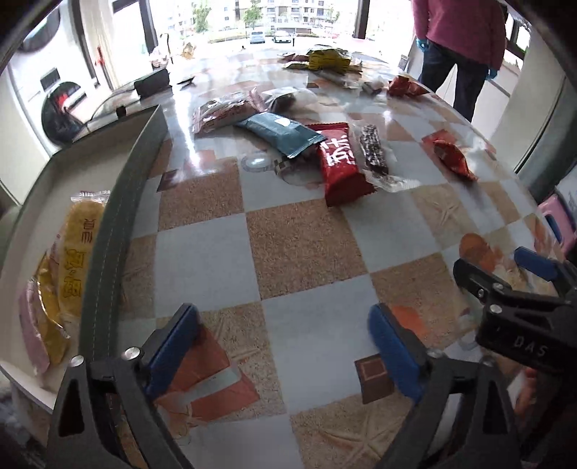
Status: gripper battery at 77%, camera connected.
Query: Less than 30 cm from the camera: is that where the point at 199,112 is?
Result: Yes
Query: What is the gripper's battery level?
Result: The gripper's battery is at 77%.
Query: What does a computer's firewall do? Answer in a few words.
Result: Filters network traffic
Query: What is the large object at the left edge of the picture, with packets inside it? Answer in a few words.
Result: A grey bin with a dark rim
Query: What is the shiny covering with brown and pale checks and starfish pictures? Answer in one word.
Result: Tablecloth
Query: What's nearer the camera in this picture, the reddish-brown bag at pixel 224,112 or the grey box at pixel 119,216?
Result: The grey box
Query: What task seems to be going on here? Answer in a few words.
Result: Sorting packaged snacks into a bin
